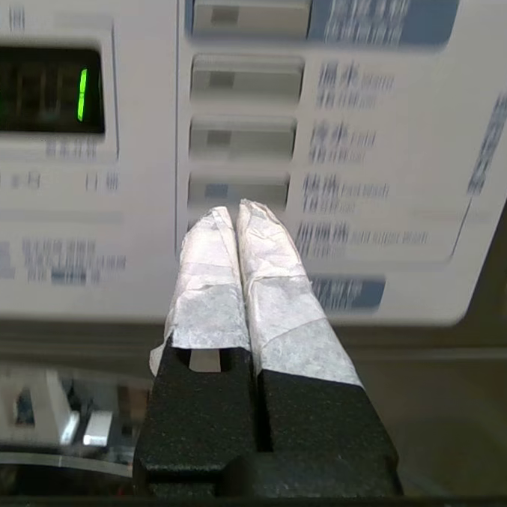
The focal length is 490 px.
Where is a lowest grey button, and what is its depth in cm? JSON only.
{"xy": [234, 11], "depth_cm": 12.4}
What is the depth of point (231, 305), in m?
0.094
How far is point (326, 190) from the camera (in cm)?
14.9
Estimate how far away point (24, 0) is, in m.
0.123
